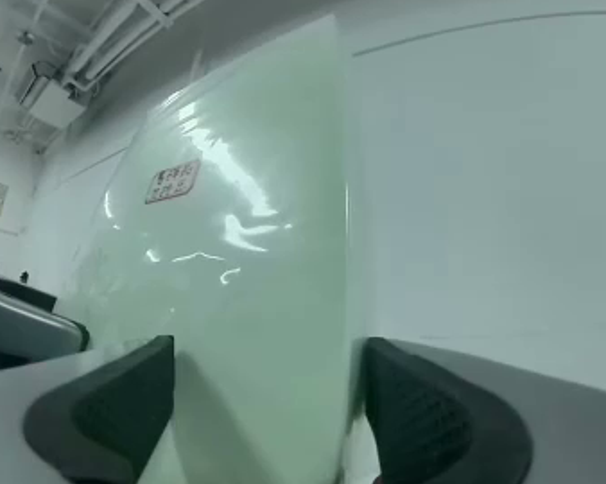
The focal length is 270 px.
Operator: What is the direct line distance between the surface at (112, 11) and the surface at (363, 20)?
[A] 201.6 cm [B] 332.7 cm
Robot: A
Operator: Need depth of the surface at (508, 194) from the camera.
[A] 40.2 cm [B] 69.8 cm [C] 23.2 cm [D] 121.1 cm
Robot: B
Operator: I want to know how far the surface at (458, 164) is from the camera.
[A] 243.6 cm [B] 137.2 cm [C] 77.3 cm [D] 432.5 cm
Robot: C
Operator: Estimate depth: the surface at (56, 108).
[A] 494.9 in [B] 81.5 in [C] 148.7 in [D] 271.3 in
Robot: B
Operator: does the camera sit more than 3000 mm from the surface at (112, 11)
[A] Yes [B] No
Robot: B
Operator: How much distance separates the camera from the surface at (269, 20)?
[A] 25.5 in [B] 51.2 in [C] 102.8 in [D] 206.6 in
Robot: B
